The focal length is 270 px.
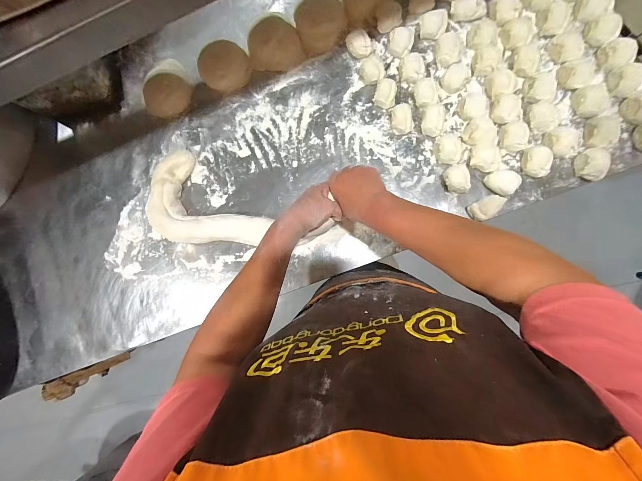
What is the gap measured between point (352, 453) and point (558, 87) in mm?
689

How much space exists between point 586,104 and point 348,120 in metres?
0.42

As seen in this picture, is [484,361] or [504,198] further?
[504,198]

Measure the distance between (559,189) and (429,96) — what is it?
0.30 m

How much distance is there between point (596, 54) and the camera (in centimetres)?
49.4

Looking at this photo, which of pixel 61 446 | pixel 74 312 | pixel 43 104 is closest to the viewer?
pixel 43 104

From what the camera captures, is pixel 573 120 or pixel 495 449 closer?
pixel 495 449

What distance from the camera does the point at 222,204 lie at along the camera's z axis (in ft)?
1.92

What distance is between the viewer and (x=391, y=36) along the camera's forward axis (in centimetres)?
52.3

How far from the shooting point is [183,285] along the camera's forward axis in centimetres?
57.8

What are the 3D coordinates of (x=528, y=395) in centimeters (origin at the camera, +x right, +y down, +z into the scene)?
(12.0, 9.0, 15.8)

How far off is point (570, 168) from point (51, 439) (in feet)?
7.39

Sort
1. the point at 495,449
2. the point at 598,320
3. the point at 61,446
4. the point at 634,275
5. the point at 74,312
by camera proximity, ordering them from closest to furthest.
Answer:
1. the point at 495,449
2. the point at 598,320
3. the point at 74,312
4. the point at 634,275
5. the point at 61,446

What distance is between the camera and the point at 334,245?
54.7 cm

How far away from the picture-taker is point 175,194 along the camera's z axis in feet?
1.86

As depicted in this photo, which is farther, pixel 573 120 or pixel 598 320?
pixel 573 120

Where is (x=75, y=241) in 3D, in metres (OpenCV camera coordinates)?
(-0.548, 0.003, 0.609)

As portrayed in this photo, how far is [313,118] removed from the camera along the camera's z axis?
0.57 meters

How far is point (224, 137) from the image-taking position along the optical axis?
1.917 ft

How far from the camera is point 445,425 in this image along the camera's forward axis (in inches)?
5.90

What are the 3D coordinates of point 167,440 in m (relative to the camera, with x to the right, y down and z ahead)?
(-0.121, 0.158, 0.215)

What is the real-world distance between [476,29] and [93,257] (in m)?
0.91

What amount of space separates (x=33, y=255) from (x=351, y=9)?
2.820 feet
